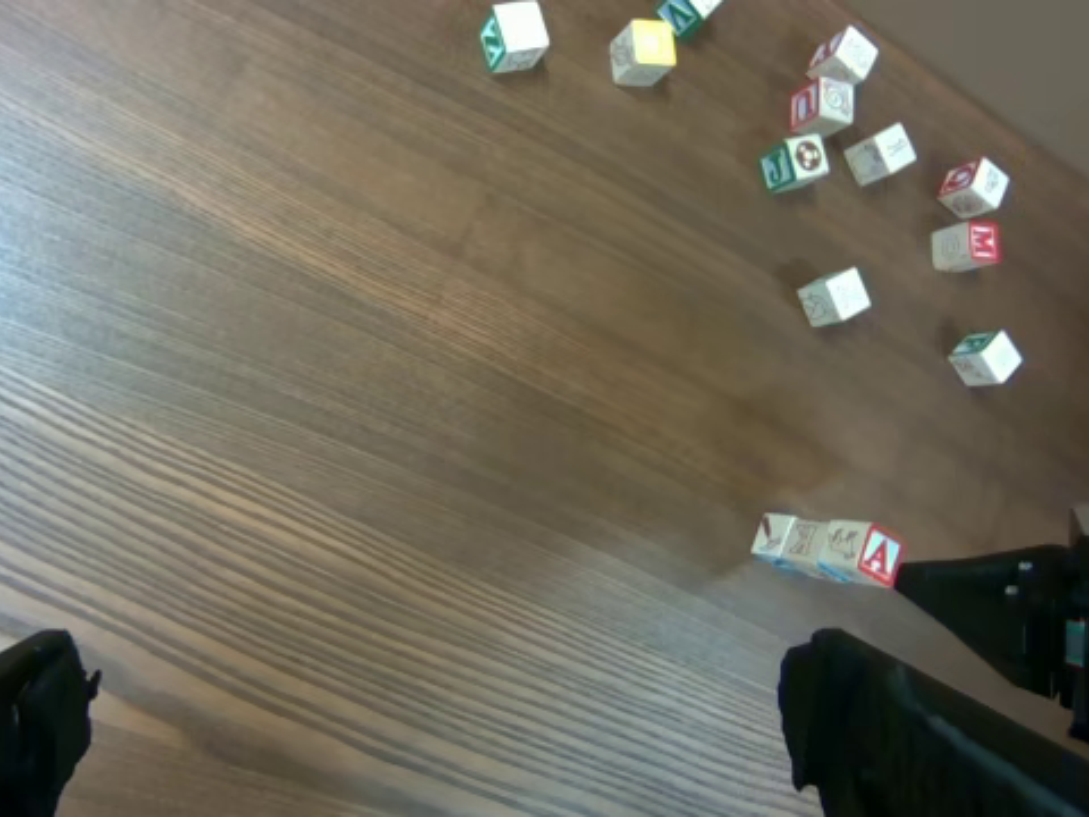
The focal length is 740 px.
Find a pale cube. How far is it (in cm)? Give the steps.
Location: (985, 359)
Edge pixels: (971, 336), (1000, 383)
Apparent span = √((1000 − 971)² + (383 − 336)²) = 55 px
Physical span ≈ 4.0 cm
Depth = focal length × physical span ÷ apparent span = 740 × 4.0 ÷ 55 = 53.8 cm
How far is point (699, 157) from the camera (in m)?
0.521
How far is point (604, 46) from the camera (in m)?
0.505
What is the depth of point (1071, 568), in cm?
36.1
